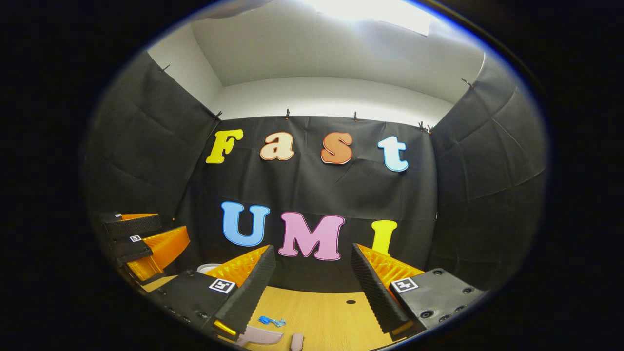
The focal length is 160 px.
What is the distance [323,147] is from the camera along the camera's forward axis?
1.217 meters

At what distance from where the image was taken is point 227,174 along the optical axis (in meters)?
1.191

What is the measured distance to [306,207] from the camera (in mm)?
1063

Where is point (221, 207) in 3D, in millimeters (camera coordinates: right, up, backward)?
(-748, -260, -1105)

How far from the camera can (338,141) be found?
1.231 metres

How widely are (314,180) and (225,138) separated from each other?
1002 millimetres

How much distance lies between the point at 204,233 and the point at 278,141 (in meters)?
1.131

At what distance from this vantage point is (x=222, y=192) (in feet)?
3.758

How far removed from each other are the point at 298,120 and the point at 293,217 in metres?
0.957

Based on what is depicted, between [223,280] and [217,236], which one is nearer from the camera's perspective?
[223,280]

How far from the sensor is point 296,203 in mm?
1076

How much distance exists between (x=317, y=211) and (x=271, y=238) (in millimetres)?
393

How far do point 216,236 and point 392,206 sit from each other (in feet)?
4.645

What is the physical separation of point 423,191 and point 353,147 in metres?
0.708

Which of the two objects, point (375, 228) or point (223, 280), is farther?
point (375, 228)

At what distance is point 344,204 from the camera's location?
1059 mm

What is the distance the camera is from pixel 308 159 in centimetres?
117.2

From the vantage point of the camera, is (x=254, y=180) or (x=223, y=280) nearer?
(x=223, y=280)

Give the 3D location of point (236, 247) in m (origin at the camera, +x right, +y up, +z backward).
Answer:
(-0.592, -0.599, -1.003)

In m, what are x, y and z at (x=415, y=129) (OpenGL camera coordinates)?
(1.029, 0.568, -1.248)

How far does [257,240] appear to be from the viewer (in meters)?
1.011
